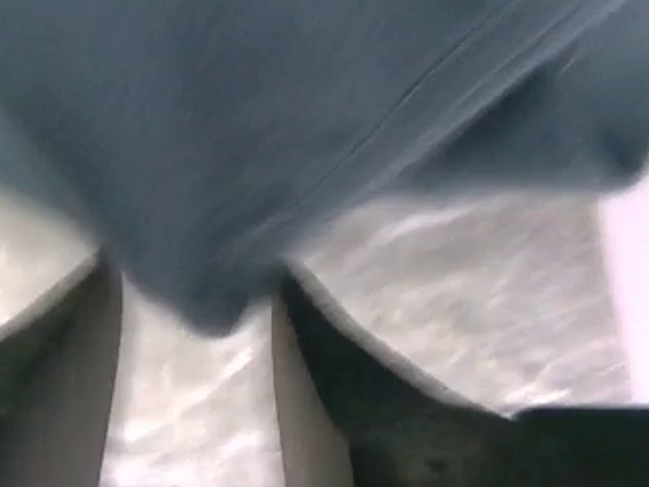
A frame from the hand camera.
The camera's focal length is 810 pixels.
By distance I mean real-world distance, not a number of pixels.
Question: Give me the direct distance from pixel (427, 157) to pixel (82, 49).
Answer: Approximately 63 millimetres

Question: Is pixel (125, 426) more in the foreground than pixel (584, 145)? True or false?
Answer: False

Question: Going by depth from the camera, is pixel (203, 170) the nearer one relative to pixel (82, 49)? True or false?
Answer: False

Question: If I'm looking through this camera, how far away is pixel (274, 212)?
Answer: Approximately 141 millimetres

